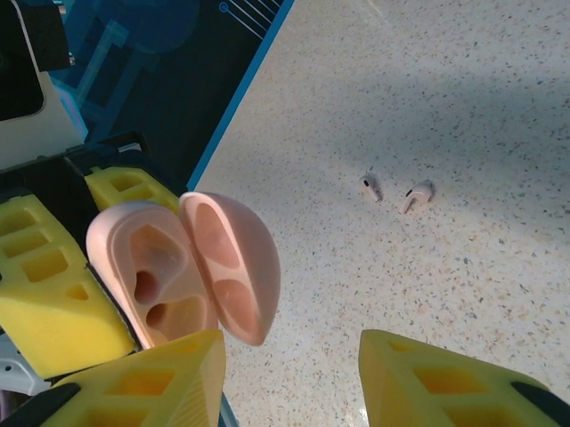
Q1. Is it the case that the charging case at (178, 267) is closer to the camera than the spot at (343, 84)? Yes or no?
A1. Yes

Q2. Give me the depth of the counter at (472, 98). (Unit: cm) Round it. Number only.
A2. 29

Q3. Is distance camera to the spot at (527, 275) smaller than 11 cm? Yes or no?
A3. No

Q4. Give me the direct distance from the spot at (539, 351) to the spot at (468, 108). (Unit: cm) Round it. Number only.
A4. 19

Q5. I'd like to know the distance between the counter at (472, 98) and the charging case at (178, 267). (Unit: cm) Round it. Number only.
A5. 30

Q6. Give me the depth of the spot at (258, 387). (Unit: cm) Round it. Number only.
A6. 36

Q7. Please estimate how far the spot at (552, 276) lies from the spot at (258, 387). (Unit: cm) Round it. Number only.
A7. 28

